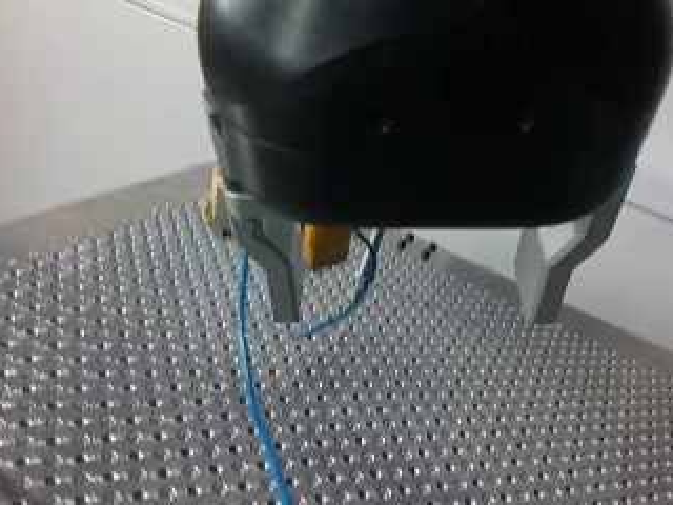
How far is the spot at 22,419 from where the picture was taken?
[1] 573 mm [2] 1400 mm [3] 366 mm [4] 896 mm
3
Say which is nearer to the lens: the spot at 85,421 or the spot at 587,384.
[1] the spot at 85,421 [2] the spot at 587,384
1
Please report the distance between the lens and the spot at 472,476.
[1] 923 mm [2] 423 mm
2
